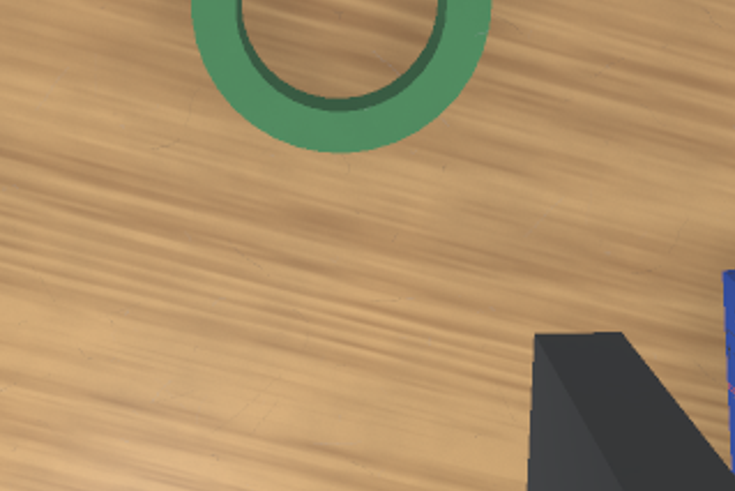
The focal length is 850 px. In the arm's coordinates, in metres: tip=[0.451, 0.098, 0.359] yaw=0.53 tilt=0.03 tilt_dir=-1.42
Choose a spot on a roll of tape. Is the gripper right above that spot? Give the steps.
Roll of tape: pixel (438, 54)
Where the gripper would land: (293, 38)
Offset right in the picture ≈ 0.054 m
Offset up in the picture ≈ -0.004 m
Picture right, in the arm's axes = (cos(yaw), sin(yaw)) = (cos(0.53), sin(0.53)) = (0.863, 0.506)
Picture up, in the arm's axes = (-sin(yaw), cos(yaw)) = (-0.506, 0.863)
Move = offset right × picture right + offset up × picture up = 0.054 × (0.863, 0.506) + (-0.004) × (-0.506, 0.863) = (0.049, 0.024) m
Target = tip + move = (0.451, 0.098) + (0.049, 0.024) = (0.500, 0.122) m
Distance to move = √(0.049² + 0.024²) = 0.055 m
Lined up (within 0.02 m)? 0.055 ≥ 0.02, so no
